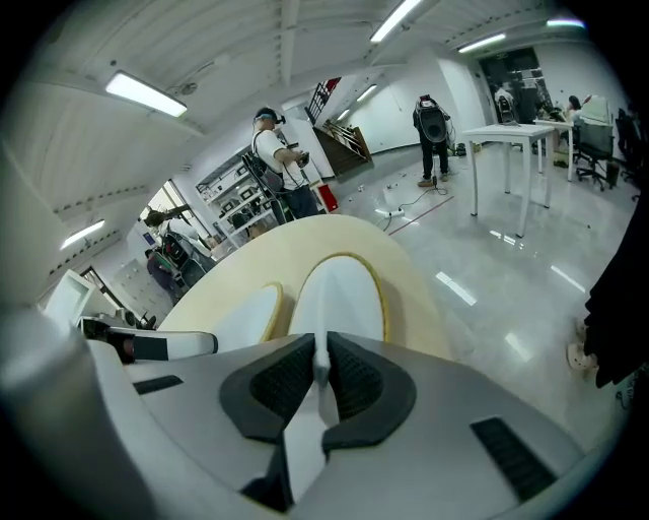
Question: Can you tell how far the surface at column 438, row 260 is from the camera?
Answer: approximately 1.02 m

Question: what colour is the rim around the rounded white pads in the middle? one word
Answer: yellow

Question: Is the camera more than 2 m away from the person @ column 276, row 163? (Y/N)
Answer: N

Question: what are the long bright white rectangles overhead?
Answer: ceiling lights

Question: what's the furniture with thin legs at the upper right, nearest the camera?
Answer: a white table

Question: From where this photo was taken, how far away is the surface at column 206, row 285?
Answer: approximately 0.59 m

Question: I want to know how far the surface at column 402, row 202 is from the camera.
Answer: approximately 1.93 m

